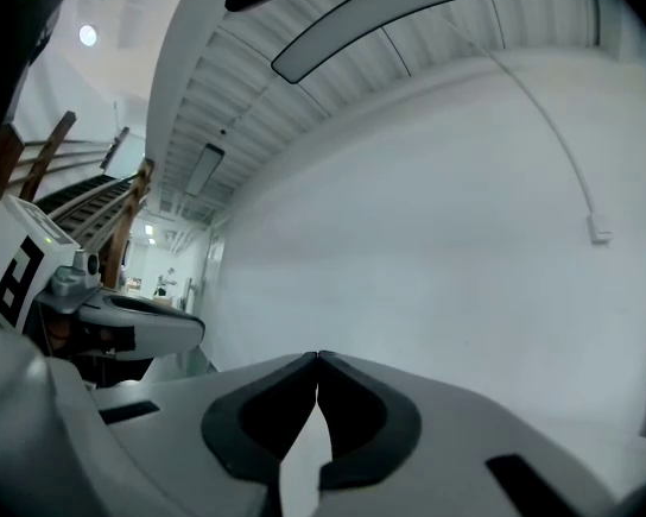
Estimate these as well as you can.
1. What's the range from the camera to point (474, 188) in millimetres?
562 millimetres.
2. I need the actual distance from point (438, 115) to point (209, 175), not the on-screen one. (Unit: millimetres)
2200 millimetres.
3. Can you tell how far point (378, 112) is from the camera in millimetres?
999 millimetres.
